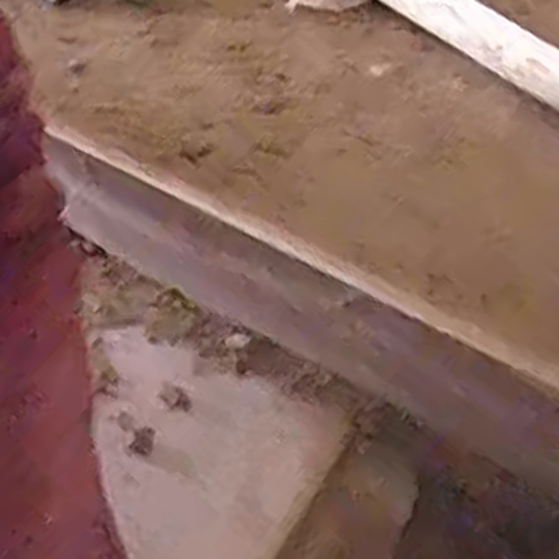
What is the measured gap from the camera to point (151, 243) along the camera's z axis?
1.592ft

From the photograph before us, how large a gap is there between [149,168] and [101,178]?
0.092 ft

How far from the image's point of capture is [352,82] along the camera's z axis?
0.470 meters

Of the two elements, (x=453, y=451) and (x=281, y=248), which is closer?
(x=281, y=248)

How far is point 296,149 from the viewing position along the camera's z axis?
0.461 meters

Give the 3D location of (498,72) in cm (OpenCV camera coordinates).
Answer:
(9.6, -9.2, 45.4)

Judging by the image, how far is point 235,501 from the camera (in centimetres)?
47.3

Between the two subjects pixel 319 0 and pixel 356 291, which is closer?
pixel 356 291

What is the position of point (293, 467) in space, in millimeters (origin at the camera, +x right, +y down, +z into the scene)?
(6, 88, 477)

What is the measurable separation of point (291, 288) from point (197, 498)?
11.1 cm

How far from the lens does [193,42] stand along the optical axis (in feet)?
1.578

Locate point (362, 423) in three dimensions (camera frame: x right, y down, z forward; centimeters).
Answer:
(3.8, 6.7, 47.8)

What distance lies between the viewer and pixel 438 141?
0.453 m

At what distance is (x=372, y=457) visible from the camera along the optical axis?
474mm

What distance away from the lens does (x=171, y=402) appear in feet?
1.598

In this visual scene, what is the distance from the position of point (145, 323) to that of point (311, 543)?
0.135 m

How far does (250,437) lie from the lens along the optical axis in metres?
0.482

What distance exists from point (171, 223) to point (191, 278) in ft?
0.137

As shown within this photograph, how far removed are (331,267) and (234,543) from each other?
144 millimetres

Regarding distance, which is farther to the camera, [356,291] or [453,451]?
[453,451]

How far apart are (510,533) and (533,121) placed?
0.590 feet
